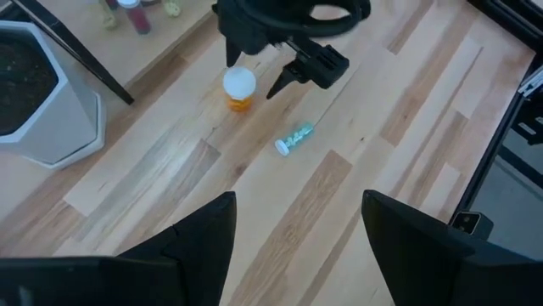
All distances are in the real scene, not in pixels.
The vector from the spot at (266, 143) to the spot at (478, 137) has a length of 0.389 m.
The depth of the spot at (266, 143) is 0.437 m.
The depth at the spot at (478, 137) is 0.497 m.
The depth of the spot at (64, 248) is 0.365 m.
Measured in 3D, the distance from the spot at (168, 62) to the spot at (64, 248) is 0.305 m.
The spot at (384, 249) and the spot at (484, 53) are 0.634 m apart.
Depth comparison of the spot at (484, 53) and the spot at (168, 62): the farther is the spot at (484, 53).
